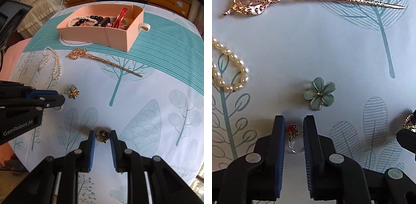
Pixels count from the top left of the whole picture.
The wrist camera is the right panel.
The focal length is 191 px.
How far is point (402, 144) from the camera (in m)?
0.123
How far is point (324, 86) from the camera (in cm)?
12.2
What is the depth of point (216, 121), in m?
0.126
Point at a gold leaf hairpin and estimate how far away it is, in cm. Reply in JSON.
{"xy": [261, 1], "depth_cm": 12.6}
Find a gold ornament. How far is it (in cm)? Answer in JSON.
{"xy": [409, 123], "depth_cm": 13.0}
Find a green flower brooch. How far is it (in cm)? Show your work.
Position in the image: (319, 93)
Edge pixels: (310, 87), (332, 103)
Size in pixels = √((332 − 310)² + (103 − 87)²) = 27 px
Real size ≈ 1.9 cm
Depth = focal length × real size / size in pixels = 191 × 1.9 / 27 = 13.4 cm
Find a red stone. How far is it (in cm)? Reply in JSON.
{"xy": [294, 138], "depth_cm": 13.0}
